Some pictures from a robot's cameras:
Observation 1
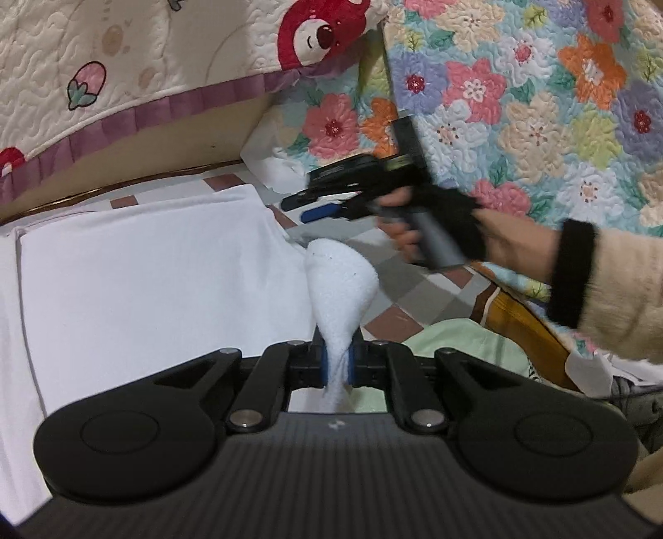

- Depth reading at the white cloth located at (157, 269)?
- I'd say 341 mm.
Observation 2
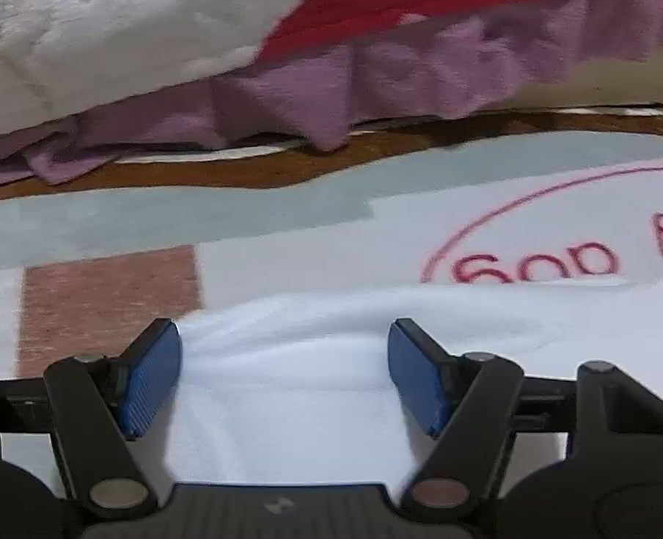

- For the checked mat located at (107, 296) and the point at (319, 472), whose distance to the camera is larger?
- The checked mat located at (107, 296) is further away.
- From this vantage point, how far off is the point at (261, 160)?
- Roughly 235 mm.
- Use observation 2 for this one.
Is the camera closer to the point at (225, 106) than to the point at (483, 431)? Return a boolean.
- False
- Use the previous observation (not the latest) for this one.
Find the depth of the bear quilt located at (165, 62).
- Depth: 363 mm.
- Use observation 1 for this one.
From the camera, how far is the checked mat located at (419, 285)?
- About 468 mm from the camera.
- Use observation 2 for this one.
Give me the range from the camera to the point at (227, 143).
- It's roughly 235 mm from the lens.
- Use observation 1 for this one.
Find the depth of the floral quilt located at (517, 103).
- 482 mm.
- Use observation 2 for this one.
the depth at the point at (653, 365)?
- I'd say 189 mm.
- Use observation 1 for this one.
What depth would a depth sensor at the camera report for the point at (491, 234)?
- Maybe 306 mm.
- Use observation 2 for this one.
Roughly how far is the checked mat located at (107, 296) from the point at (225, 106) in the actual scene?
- Just about 93 mm.
